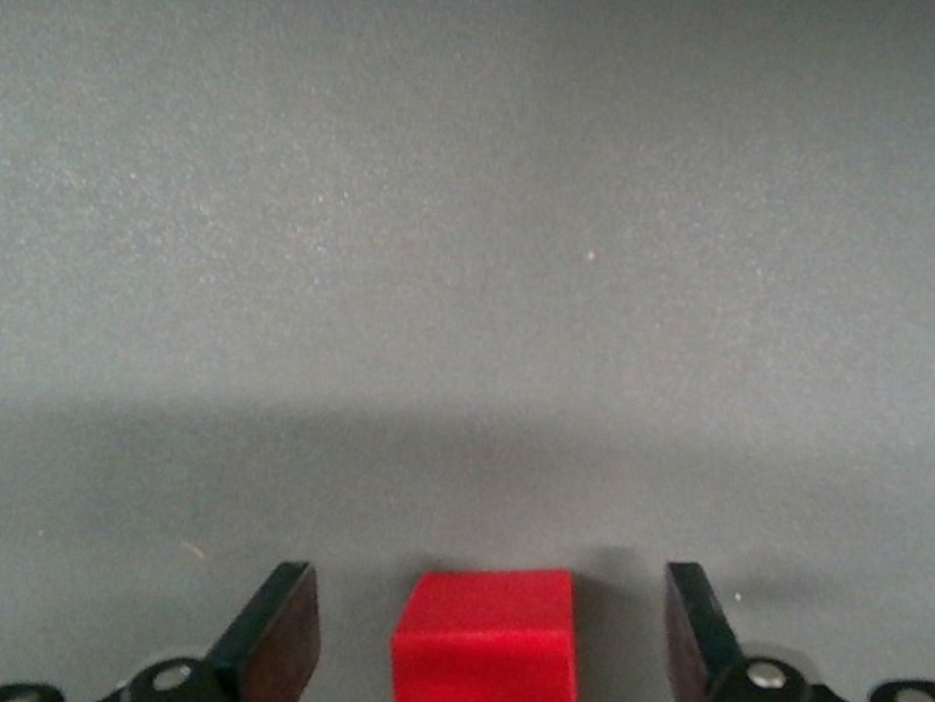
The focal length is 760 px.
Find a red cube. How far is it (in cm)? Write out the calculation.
Location: (486, 683)
Edge pixels: (394, 688), (576, 685)
Size in pixels = √((576 − 394)² + (688 − 685)²) = 182 px
True size ≈ 3.5 cm
Distance from the camera = focal length × true size ÷ size in pixels = 760 × 3.5 ÷ 182 = 14.6 cm
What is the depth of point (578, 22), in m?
0.180
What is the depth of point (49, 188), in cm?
18.0
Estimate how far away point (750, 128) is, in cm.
18.0
